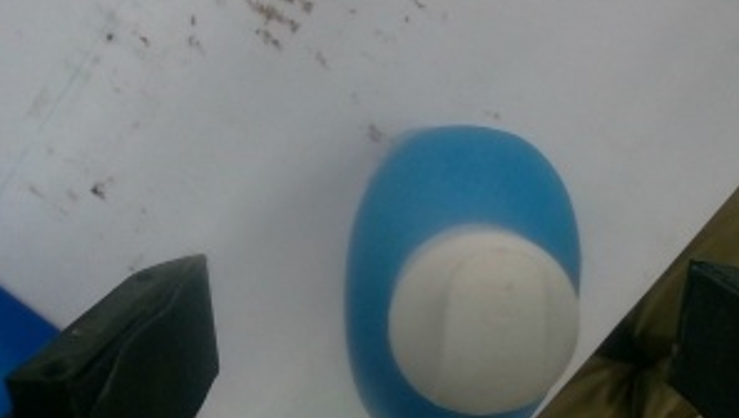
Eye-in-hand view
- more distant of the point at (18, 105) / the white cap at pixel (483, 319): the point at (18, 105)
- distance camera to the point at (307, 192): 27.7 cm
- the point at (324, 237) z-depth: 27.9 cm
- the point at (95, 135) camera depth: 27.8 cm
- the point at (100, 123) range from camera: 27.7 cm
- deeper object, the point at (663, 399) vs the point at (115, 267): the point at (663, 399)
- d(the white cap at pixel (483, 319), the point at (100, 123)): 25.4 cm
